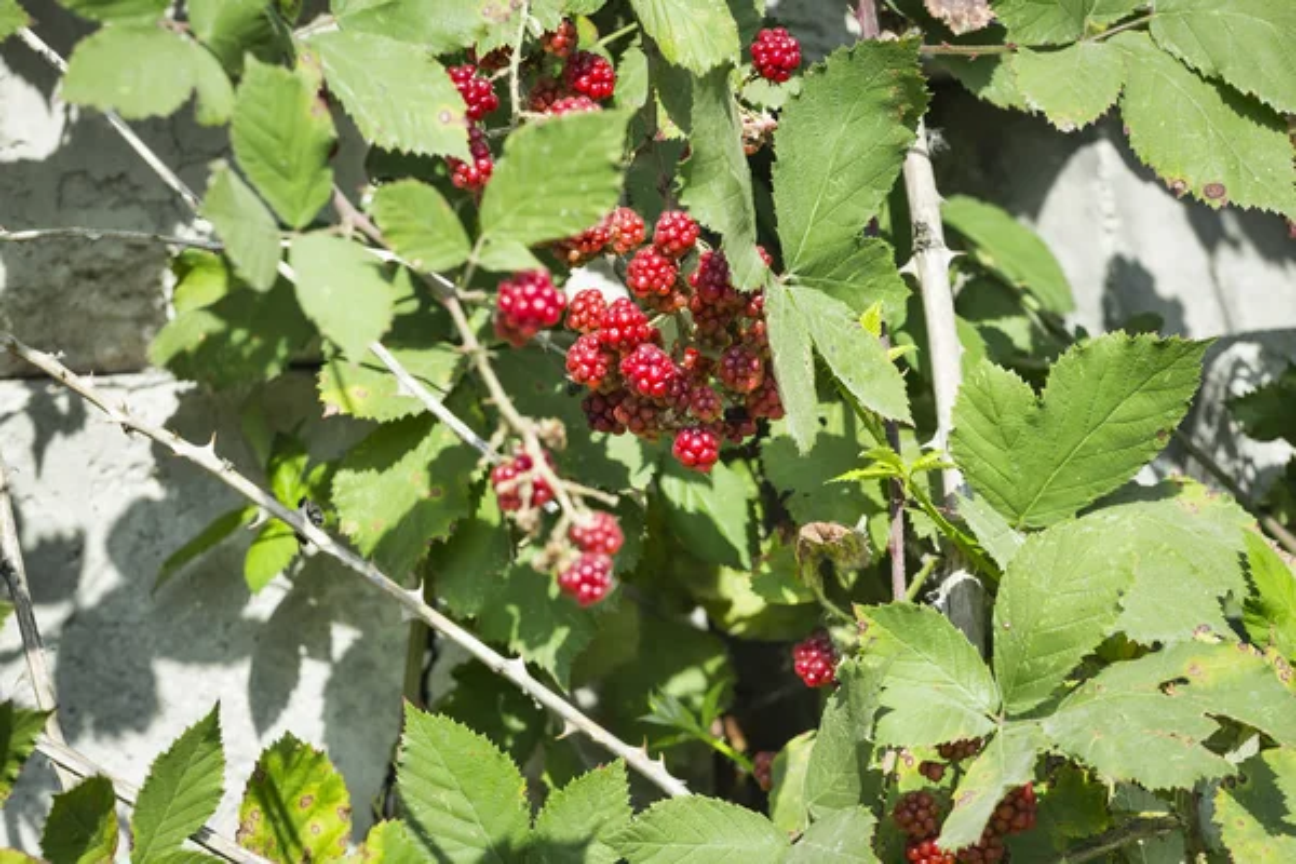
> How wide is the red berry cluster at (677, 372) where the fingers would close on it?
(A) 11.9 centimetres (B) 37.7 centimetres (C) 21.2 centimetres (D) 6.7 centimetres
D
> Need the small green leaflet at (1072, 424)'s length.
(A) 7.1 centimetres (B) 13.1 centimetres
A
